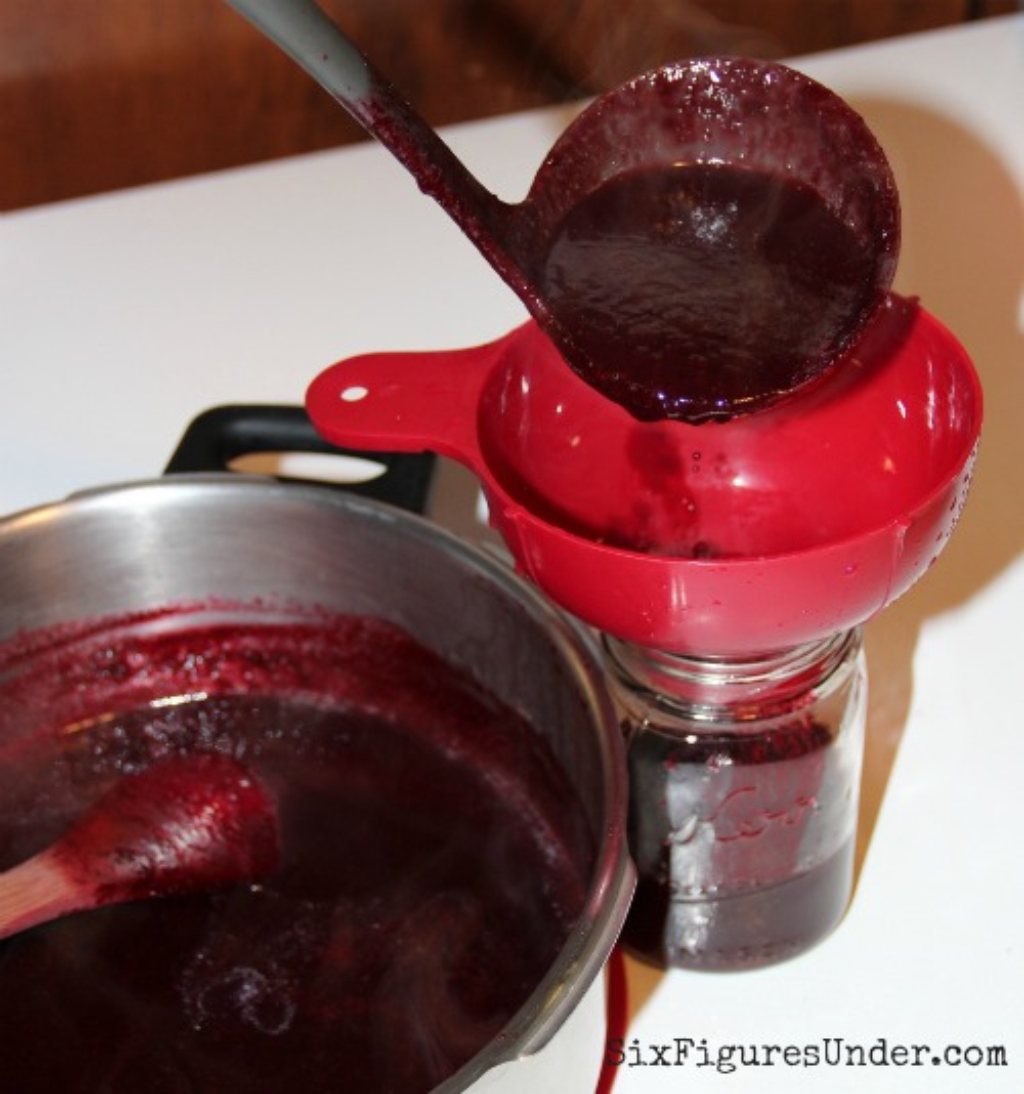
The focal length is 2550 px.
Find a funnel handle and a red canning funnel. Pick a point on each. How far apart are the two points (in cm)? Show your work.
Funnel handle: at (406, 402), depth ≈ 72.9 cm
Red canning funnel: at (689, 486), depth ≈ 78.1 cm
Gap across the image ≈ 8.7 cm
Depth gap = 78.1 − 72.9 = 5.2 cm
Straight-line distance = √(gap across the image² + depth gap²) = √(8.7² + 5.2²) = 10.1 cm
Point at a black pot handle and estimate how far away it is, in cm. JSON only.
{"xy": [293, 437], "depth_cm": 85.6}
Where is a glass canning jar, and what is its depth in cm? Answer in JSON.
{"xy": [740, 797], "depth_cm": 73.6}
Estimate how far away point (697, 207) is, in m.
0.755
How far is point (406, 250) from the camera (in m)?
1.066
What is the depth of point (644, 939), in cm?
76.5
